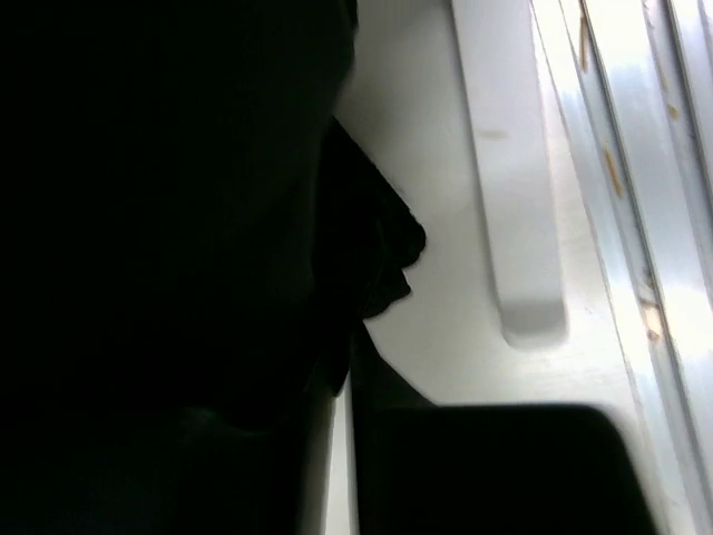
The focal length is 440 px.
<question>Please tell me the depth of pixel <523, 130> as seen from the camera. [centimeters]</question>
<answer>Around 18.8 cm</answer>
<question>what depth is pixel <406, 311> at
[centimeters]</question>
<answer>Around 24.4 cm</answer>
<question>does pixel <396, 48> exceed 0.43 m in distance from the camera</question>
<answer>No</answer>
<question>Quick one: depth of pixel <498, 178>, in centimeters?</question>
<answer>Around 19.5 cm</answer>
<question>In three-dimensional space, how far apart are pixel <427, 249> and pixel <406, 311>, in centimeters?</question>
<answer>Around 3.8 cm</answer>
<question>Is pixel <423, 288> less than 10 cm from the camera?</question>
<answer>No</answer>
